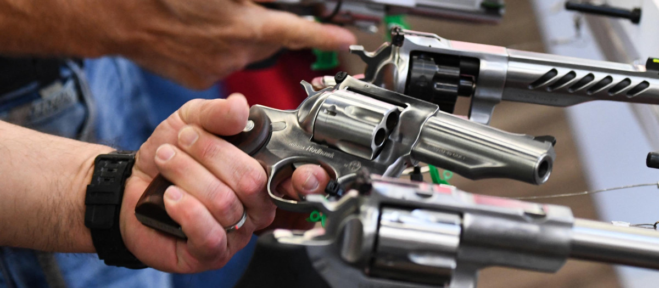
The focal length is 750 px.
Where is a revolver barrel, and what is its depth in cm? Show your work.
Position in the image: (483, 150)
Endpoints: (418, 138), (551, 164)
Apparent size = √((551 − 418)² + (164 − 138)²) = 136 px
Physical size ≈ 8.4 cm
Depth = focal length × physical size / apparent size = 750 × 8.4 / 136 = 46.3 cm
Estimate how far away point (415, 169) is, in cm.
50.8
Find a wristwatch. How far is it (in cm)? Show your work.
Position in the image: (109, 208)
Endpoints: (108, 154), (111, 265)
Apparent size = √((111 − 108)² + (265 − 154)²) = 111 px
Physical size ≈ 7.9 cm
Depth = focal length × physical size / apparent size = 750 × 7.9 / 111 = 53.4 cm
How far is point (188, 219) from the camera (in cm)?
47.8
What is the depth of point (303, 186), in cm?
49.4
